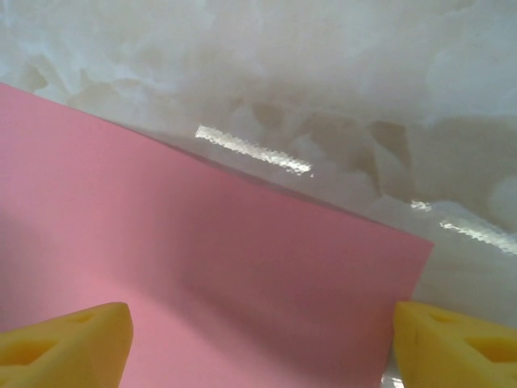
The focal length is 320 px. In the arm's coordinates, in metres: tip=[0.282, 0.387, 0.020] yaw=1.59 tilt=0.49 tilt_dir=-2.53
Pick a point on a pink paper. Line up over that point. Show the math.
Pink paper: pixel (254, 286)
Where the gripper would land: (270, 303)
Gap right in the image: about -0.005 m
Gap up in the image: about 0.006 m
Image right, in the arm's axes = (cos(yaw), sin(yaw)) = (cos(1.59), sin(1.59)) = (-0.019, 1.000)
Image up, in the arm's axes = (-sin(yaw), cos(yaw)) = (-1.000, -0.019)
Move = gap right * image right + gap up * image up = -0.005 * (-0.019, 1.000) + 0.006 * (-1.000, -0.019) = (-0.006, -0.005) m
Target = tip + move = (0.282, 0.387) + (-0.006, -0.005) = (0.276, 0.382) m
Distance to move = sqrt((-0.006)^2 + (-0.005)^2) = 0.008 m
Lined up to begin with (within 0.02 m)? 0.008 < 0.02, so yes
